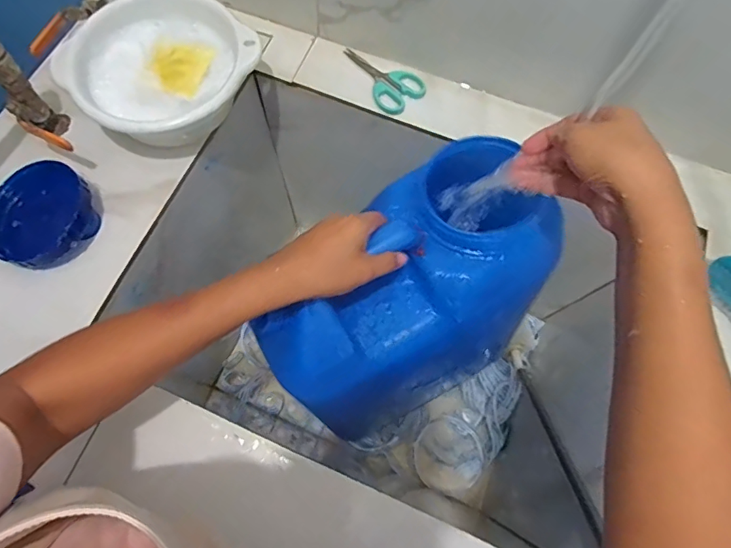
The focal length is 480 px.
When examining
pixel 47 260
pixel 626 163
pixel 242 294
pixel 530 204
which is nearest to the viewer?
pixel 626 163

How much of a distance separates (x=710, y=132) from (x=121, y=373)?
2.104 ft

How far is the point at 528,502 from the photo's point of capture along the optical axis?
81.0 cm

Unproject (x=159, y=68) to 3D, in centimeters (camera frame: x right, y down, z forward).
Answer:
(-25.1, -25.0, 55.6)

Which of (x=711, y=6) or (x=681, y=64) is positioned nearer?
(x=711, y=6)

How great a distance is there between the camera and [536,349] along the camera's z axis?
921 mm

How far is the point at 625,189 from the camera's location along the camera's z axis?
0.996ft

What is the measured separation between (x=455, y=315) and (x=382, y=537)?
21.8cm

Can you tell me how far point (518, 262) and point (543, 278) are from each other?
0.058m

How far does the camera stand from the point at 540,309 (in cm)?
90.9

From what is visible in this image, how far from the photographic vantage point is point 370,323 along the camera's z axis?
475mm

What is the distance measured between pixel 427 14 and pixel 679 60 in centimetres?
26.4

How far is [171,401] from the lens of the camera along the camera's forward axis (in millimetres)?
478

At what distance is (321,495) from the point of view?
46.3 centimetres

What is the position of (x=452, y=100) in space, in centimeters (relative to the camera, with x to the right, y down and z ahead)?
(11.1, -22.7, 63.2)

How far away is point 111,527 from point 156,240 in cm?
37.7

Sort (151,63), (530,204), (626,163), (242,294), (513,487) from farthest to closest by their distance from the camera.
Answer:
(513,487)
(151,63)
(530,204)
(242,294)
(626,163)

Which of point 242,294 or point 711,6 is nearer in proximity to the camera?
point 242,294

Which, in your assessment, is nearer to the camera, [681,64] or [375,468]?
[681,64]

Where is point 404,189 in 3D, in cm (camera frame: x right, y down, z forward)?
(3.8, -8.6, 48.5)

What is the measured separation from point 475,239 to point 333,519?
11.68 inches

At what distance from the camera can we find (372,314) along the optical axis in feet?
1.566

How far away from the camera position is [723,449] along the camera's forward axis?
25.5 cm
